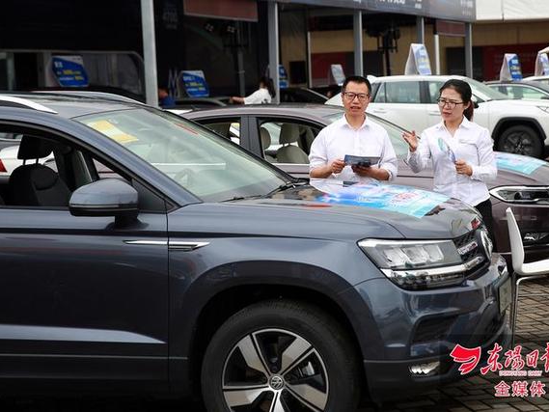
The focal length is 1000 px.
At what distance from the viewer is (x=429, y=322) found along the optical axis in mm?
4187

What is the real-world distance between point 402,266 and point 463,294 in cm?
31

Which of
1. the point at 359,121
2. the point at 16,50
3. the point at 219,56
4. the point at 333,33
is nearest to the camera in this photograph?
the point at 359,121

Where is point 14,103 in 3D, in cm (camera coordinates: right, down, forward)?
(-123, -48, 476)

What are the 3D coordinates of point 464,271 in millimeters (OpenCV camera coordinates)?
(829, 286, 4378)

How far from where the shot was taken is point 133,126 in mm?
4974

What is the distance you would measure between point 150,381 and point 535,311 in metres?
3.58

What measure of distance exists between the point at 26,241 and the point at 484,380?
8.40 feet

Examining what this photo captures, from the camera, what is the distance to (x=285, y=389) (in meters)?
4.33

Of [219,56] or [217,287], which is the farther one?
[219,56]

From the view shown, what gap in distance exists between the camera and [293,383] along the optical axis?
170 inches

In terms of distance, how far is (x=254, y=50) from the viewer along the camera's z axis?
3063 centimetres

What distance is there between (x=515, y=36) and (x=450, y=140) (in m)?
44.9

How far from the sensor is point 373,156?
6.09 metres

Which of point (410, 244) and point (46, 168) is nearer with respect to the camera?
point (410, 244)

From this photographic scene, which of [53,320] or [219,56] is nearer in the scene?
[53,320]

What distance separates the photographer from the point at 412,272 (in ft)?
13.8

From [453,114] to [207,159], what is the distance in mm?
1945

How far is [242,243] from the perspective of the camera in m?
4.30

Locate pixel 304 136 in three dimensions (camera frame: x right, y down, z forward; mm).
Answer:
(248, -577, 8343)

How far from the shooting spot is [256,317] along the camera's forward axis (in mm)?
4270

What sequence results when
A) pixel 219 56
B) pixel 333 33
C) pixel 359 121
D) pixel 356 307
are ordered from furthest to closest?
pixel 333 33 → pixel 219 56 → pixel 359 121 → pixel 356 307

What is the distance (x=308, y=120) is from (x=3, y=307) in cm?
392
